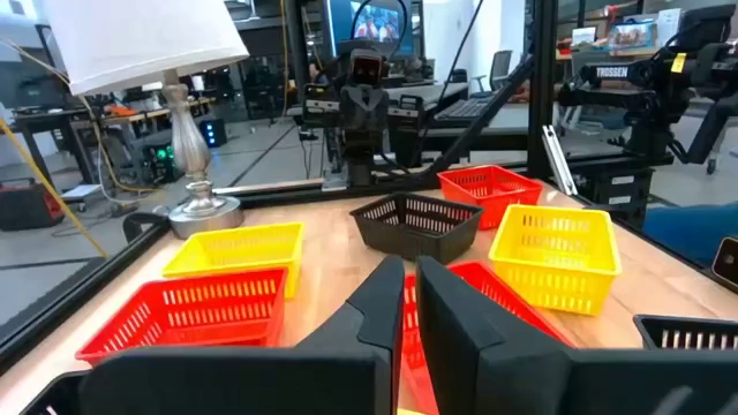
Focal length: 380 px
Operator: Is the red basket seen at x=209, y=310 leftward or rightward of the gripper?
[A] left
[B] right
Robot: [A] left
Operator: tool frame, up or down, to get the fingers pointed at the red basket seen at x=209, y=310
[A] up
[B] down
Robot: [B] down
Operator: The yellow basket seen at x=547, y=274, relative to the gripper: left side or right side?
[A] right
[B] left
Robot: [A] right
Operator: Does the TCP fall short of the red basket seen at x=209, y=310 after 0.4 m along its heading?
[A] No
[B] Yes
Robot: [A] No
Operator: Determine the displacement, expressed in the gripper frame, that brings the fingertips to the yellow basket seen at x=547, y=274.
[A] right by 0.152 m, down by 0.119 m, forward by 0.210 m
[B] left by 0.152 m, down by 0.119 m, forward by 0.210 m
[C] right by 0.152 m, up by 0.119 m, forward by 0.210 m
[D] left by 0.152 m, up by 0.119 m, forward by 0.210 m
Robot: [A] right by 0.152 m, down by 0.119 m, forward by 0.210 m
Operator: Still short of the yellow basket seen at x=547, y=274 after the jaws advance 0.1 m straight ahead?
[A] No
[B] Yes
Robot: [B] Yes
